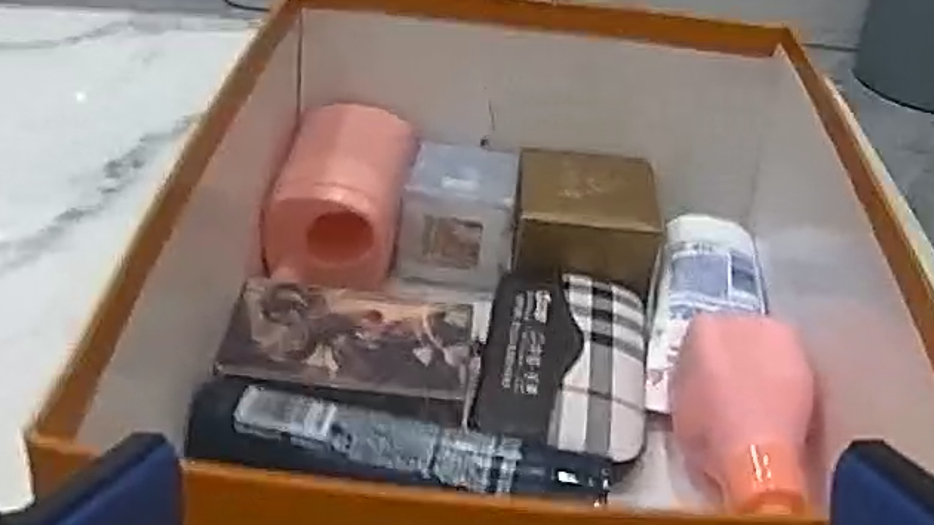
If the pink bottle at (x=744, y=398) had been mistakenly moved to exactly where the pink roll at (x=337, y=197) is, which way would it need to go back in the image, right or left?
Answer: Right.
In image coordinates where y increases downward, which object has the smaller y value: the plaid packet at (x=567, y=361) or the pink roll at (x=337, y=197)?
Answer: The pink roll.
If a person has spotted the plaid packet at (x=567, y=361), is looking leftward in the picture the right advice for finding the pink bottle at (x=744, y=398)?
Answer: No.
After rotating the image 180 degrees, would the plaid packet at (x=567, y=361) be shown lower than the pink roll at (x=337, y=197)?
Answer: No.
